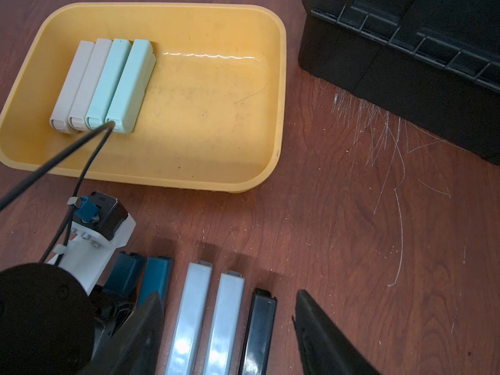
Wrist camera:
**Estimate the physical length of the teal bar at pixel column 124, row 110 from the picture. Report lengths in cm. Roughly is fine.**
Maybe 15 cm.

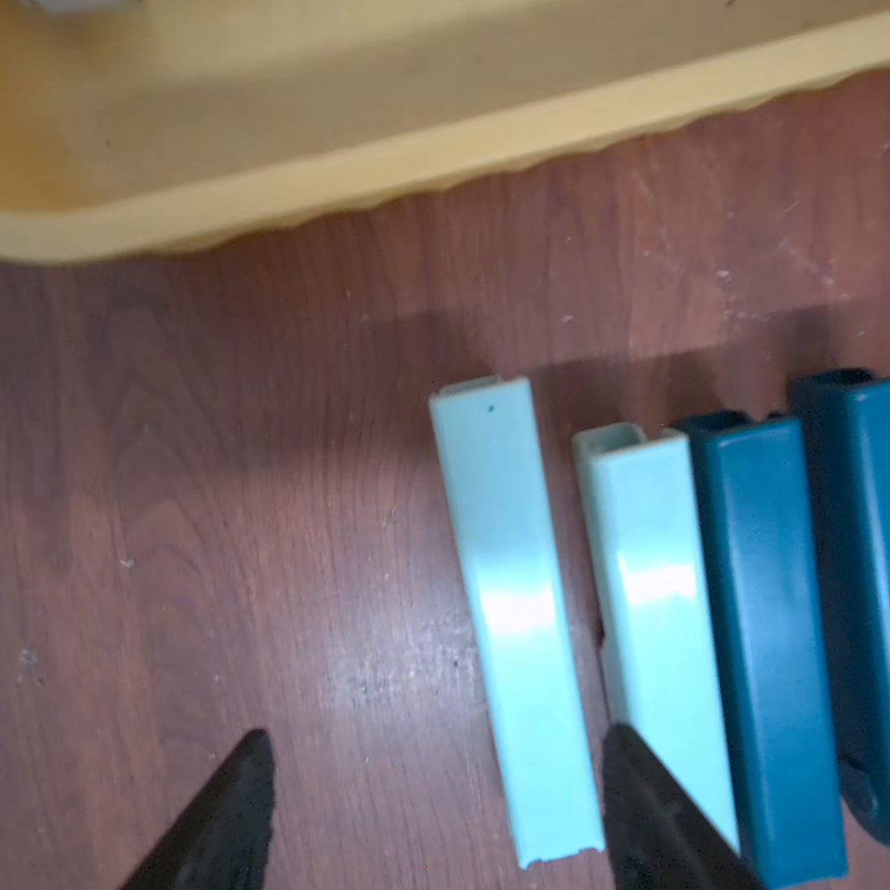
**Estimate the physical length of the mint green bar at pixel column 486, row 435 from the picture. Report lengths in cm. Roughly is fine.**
Maybe 14 cm.

